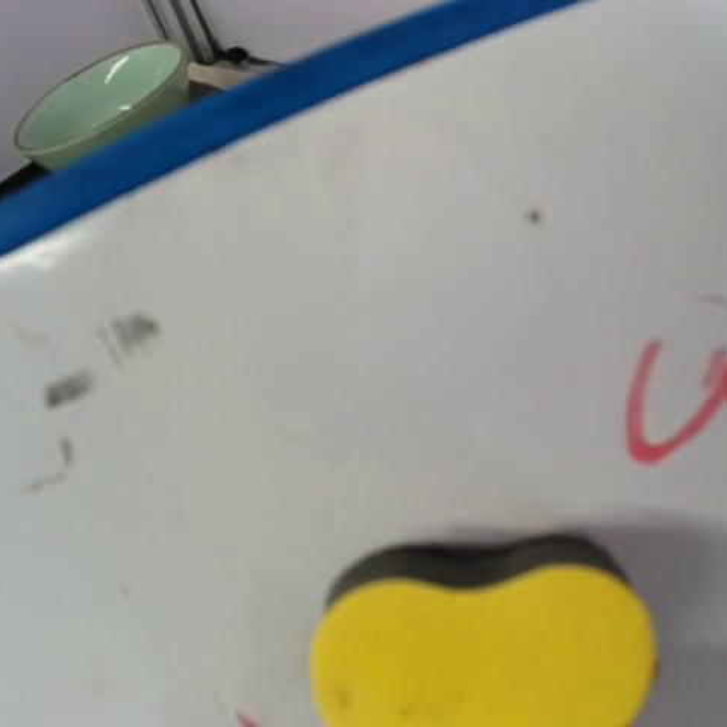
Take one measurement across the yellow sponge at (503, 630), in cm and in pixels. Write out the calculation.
True size ~ 3.4 cm
Endpoints: (318, 630), (653, 630)
Apparent size = 653 - 318 = 335 px
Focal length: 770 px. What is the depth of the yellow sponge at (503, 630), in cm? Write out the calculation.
Distance from the camera = focal length * true size / apparent size = 770 * 3.4 / 335 = 7.8 cm
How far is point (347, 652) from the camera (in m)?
0.07
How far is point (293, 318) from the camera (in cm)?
8.4
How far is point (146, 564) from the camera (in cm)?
8.5
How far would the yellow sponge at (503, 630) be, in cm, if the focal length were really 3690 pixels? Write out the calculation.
Distance from the camera = focal length * true size / apparent size = 3690 * 3.4 / 335 = 37.5 cm
